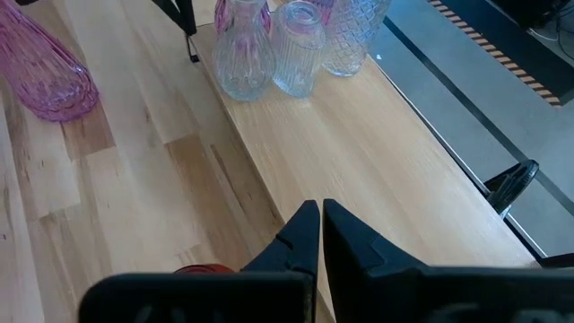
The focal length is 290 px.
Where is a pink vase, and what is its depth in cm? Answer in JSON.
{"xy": [48, 79], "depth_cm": 28.1}
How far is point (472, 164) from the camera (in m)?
1.460
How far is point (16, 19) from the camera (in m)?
0.247
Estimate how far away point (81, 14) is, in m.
0.390
